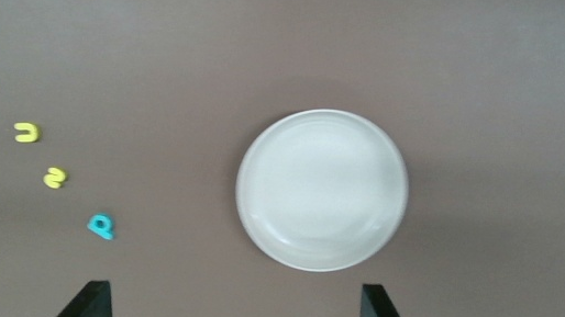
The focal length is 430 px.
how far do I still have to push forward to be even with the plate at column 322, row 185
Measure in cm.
The plate at column 322, row 185: 35.0cm.
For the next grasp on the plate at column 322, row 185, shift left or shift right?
Right!
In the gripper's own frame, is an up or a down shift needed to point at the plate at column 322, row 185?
The gripper should go down.
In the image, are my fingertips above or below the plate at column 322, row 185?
In the image, the fingertips are below the plate at column 322, row 185.
